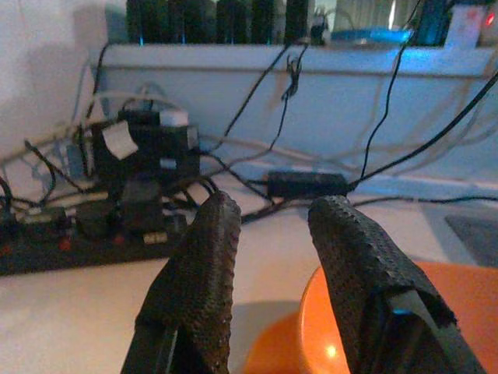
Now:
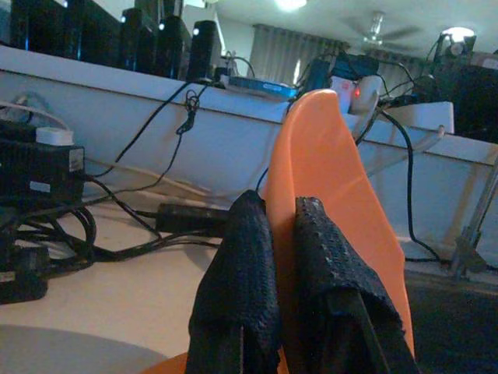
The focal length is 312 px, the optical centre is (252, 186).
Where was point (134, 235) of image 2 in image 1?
[250, 202]
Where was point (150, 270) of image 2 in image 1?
[270, 233]
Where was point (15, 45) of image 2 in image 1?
[132, 42]
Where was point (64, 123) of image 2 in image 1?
[178, 105]
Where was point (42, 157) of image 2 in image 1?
[167, 138]
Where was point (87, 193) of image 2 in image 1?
[205, 167]
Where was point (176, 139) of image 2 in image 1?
[281, 105]
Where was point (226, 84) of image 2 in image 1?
[328, 40]
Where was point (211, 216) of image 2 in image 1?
[319, 180]
